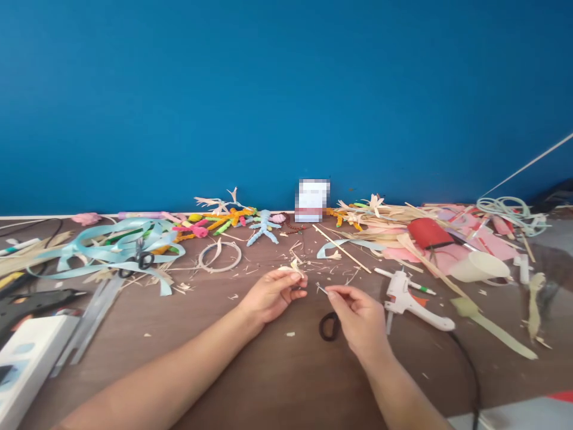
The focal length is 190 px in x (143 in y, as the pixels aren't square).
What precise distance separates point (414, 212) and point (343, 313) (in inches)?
16.77

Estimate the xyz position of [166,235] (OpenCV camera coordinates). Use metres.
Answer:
(-0.257, 0.059, 0.415)

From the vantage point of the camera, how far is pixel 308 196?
507 mm

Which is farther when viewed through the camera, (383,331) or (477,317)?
(477,317)

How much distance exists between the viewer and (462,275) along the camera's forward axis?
17.23 inches

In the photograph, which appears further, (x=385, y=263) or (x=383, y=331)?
(x=385, y=263)

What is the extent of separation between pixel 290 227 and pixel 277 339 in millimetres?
291

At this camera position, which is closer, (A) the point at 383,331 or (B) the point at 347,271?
(A) the point at 383,331

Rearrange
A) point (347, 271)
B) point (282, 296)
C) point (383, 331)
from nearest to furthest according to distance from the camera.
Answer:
point (383, 331) → point (282, 296) → point (347, 271)

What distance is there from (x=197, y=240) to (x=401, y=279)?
1.454 ft

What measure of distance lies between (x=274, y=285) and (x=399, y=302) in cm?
24.1

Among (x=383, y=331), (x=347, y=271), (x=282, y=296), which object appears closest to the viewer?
(x=383, y=331)

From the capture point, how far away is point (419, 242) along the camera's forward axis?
476 millimetres

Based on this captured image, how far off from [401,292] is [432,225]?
0.23 m

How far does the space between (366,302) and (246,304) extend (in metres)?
0.17

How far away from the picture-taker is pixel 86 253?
363mm

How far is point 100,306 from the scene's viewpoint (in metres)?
0.32

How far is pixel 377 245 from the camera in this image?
0.47 meters

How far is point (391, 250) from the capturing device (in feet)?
1.54

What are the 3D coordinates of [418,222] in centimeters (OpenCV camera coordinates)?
(32.5, 2.5, 47.6)

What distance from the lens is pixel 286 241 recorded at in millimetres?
468

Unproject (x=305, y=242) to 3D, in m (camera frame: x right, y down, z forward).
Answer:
(0.046, 0.088, 0.474)

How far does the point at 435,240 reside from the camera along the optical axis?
0.45m
